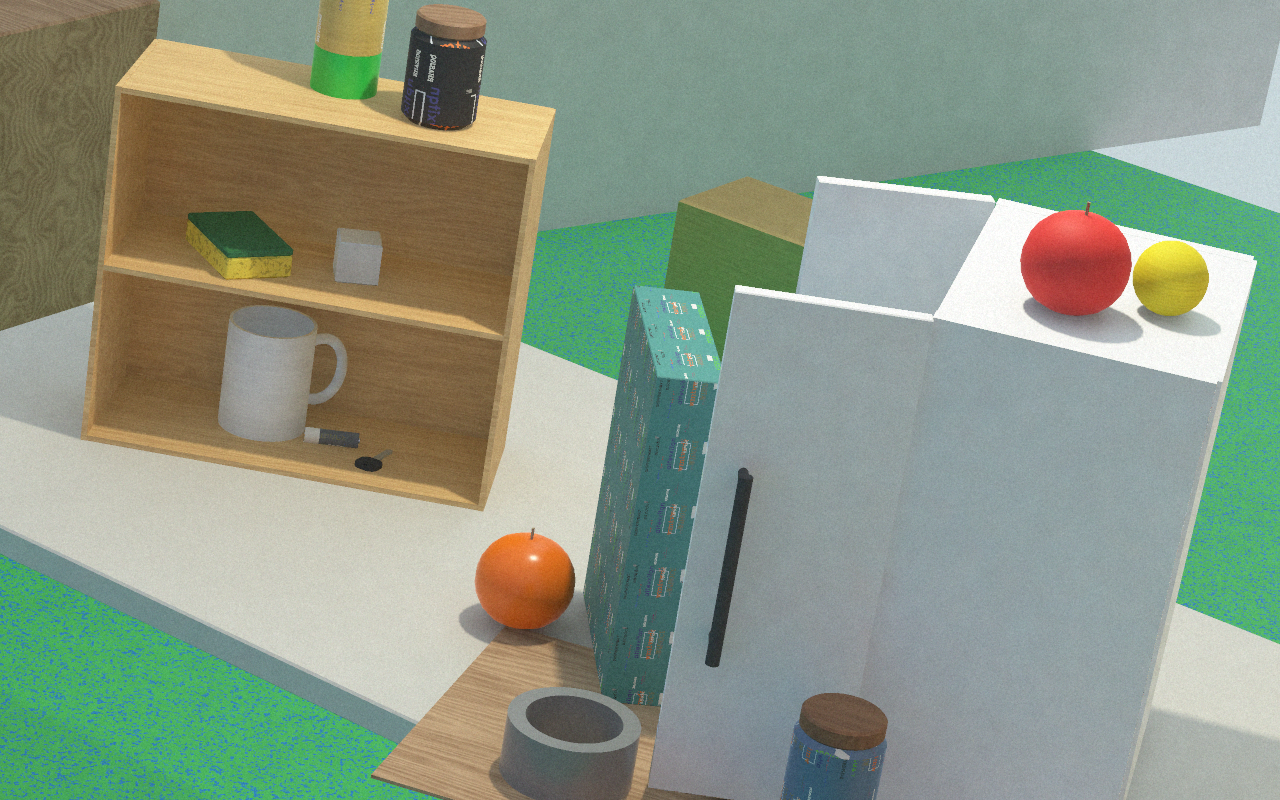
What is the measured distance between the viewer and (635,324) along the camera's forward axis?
9.036 feet

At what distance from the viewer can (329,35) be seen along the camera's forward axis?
116.50 inches

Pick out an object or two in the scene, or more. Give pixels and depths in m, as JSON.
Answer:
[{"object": "ball", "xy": [1170, 278], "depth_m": 2.496}, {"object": "key", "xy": [372, 461], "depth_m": 3.070}]

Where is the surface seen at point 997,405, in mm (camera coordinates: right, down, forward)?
(261, 4, 2458)

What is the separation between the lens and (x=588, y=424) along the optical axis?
3251mm

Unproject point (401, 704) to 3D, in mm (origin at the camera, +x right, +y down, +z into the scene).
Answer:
(-189, 241, 2666)

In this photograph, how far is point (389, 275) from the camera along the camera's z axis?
3.058 meters

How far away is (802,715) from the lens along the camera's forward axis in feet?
8.074

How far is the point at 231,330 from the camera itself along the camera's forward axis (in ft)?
10.054

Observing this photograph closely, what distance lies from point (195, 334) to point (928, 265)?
0.772 meters

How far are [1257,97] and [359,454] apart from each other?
5.056m

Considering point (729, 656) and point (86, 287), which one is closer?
point (729, 656)

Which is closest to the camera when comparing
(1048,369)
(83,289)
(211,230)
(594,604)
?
(1048,369)

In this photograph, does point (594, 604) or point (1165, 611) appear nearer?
point (1165, 611)

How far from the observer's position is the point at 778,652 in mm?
2545

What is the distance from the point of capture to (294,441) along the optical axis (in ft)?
10.148

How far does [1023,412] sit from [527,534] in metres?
0.523

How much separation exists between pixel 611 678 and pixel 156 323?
2.248 ft
